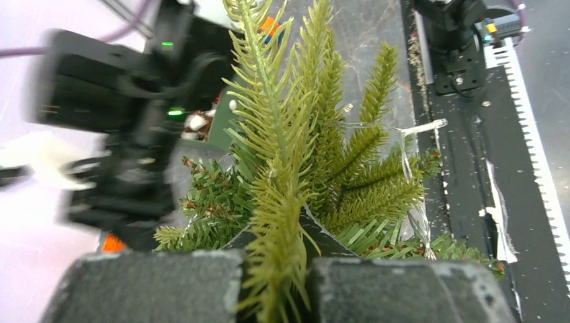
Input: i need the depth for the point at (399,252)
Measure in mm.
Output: 136 millimeters
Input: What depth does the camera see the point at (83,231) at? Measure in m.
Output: 0.655 meters
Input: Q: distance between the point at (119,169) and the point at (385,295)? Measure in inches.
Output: 11.1 inches
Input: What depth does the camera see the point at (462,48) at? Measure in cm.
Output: 46.5 centimeters
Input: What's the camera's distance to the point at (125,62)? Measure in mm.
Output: 226 millimeters
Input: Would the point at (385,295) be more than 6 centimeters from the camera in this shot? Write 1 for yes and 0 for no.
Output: 0
